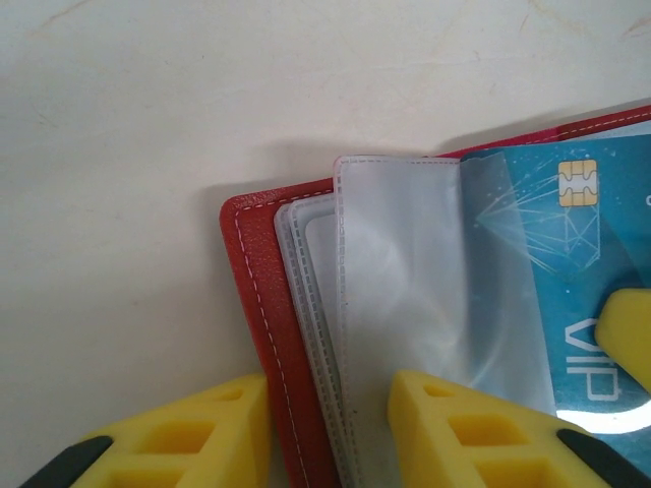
### Is the pointing axis of your fingers within 2 cm of the red card holder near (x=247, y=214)?
[A] No [B] Yes
[A] No

### Is the pointing axis of your fingers within 3.4 cm of the bluish card?
[A] No [B] Yes
[A] No

### What's the camera depth reading for the bluish card?
[A] 5.0 cm [B] 9.5 cm [C] 2.6 cm [D] 18.0 cm
[B] 9.5 cm

